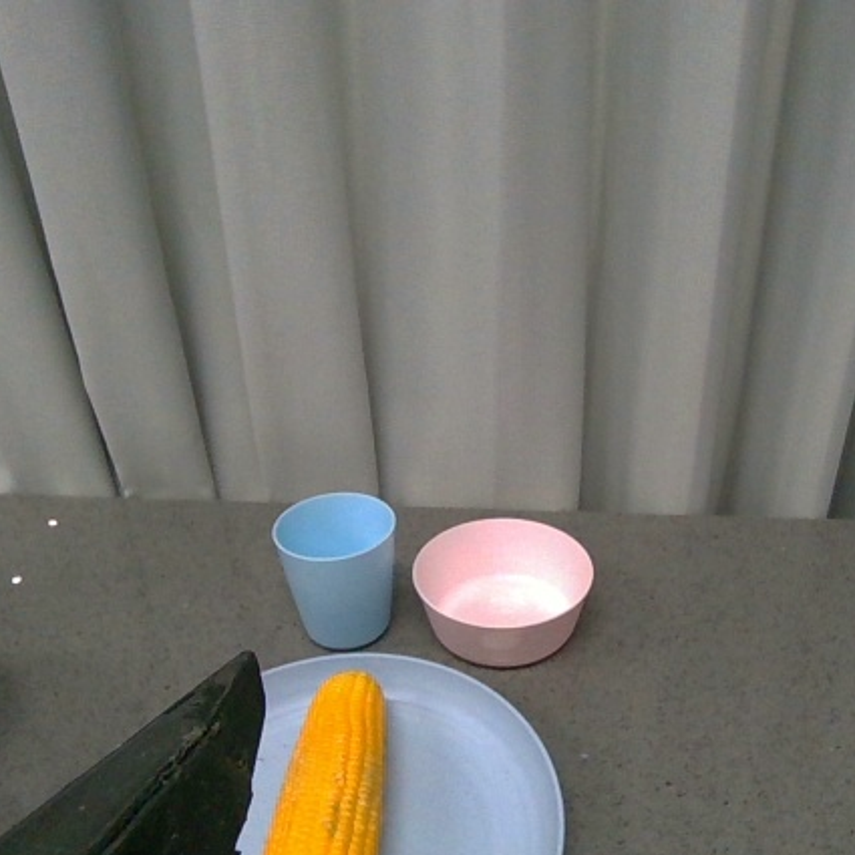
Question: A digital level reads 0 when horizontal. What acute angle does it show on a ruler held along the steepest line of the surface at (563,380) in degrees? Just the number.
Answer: 90

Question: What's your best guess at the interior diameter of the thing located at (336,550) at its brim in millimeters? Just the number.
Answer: 70

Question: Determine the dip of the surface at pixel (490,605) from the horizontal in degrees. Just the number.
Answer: 5

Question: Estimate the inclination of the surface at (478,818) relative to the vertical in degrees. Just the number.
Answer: 86

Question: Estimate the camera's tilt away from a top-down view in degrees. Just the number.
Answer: 64

